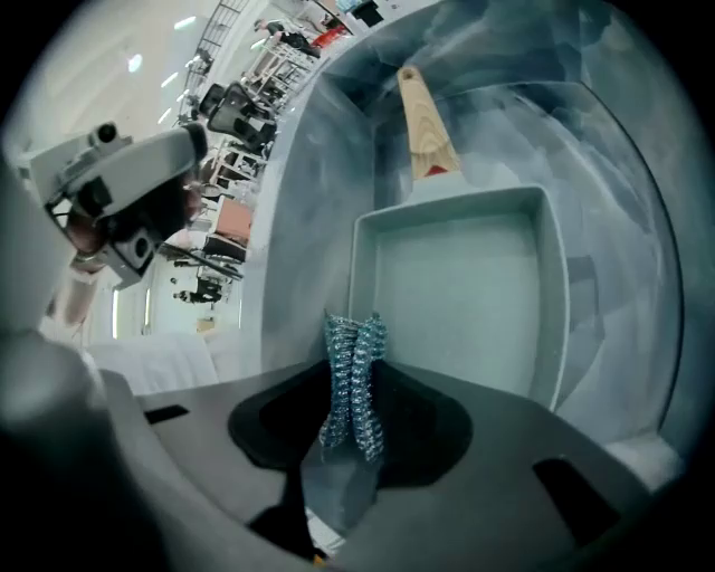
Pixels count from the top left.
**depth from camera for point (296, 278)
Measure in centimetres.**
Roughly 11 cm from the viewpoint.

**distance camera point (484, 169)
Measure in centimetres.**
Maybe 13 cm.

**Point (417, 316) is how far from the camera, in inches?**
Somewhere near 6 in.

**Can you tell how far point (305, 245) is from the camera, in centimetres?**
Roughly 12 cm.

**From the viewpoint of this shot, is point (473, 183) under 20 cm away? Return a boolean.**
True

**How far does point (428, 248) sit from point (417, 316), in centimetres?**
About 7 cm, straight-line.

